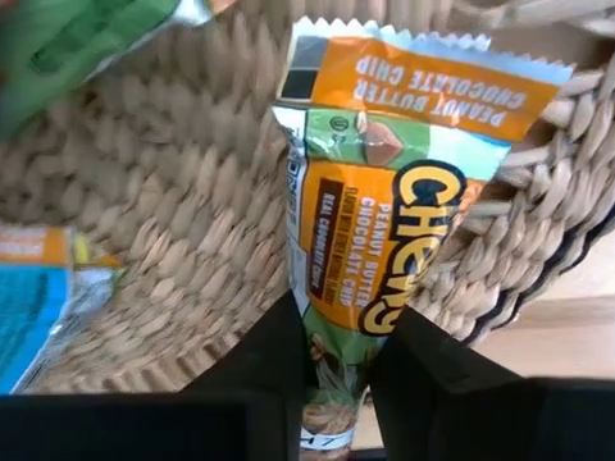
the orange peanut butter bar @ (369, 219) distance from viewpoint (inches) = 2.7
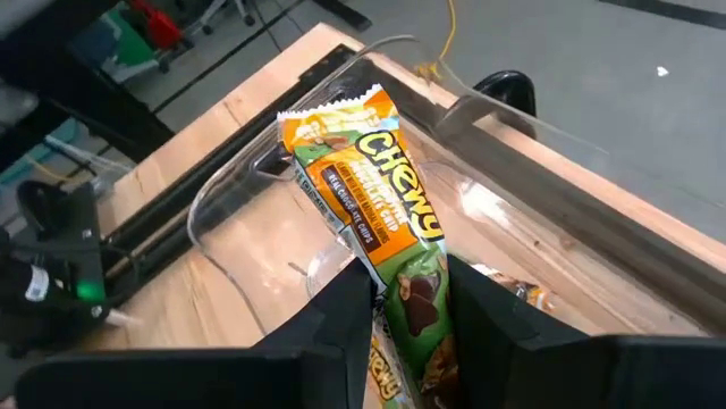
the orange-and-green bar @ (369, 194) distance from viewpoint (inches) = 3.6
